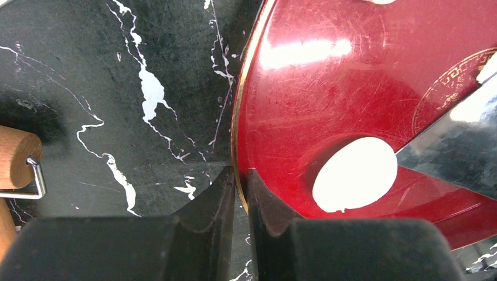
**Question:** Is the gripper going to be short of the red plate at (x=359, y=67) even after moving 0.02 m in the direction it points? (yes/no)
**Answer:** yes

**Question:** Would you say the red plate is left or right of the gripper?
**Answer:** right

